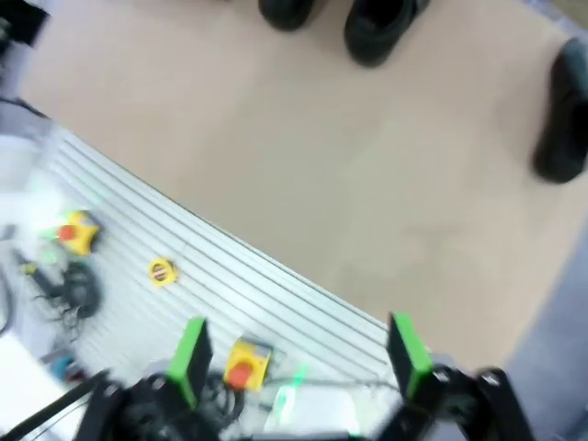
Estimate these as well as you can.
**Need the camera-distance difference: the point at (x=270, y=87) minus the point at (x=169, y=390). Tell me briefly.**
That's about 373 mm.

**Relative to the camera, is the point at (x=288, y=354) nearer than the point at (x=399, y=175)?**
no

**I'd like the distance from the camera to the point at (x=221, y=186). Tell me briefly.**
Estimated at 493 mm.

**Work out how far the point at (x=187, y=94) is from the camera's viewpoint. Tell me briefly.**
Somewhere near 493 mm.

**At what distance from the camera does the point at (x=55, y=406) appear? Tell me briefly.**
Close to 415 mm.

